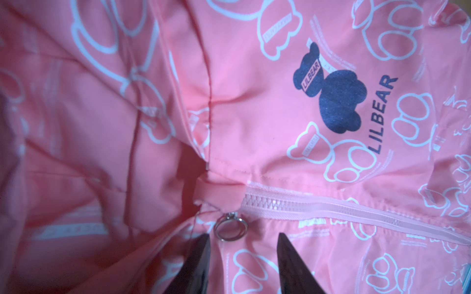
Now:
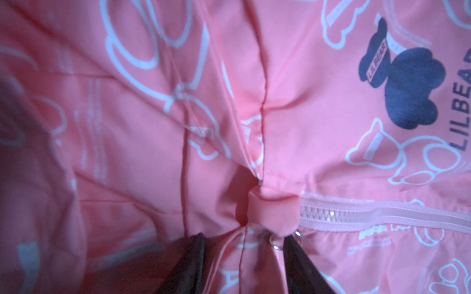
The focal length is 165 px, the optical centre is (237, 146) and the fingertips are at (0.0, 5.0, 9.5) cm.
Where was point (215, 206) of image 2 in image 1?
[160, 190]
